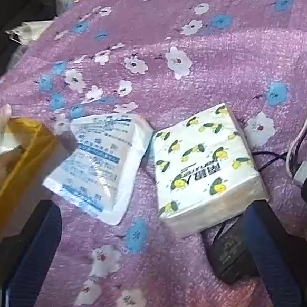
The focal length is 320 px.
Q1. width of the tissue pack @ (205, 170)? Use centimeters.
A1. 5.4 cm

